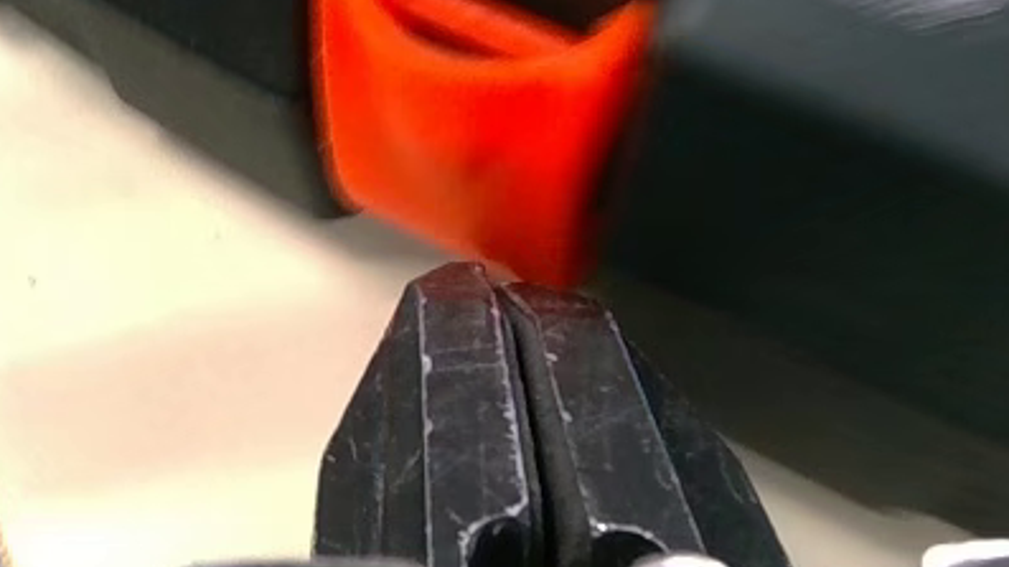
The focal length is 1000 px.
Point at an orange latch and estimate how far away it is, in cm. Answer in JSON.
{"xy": [471, 115], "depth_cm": 9.1}
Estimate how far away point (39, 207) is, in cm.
15.0
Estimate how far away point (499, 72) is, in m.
0.09
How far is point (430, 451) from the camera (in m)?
0.07
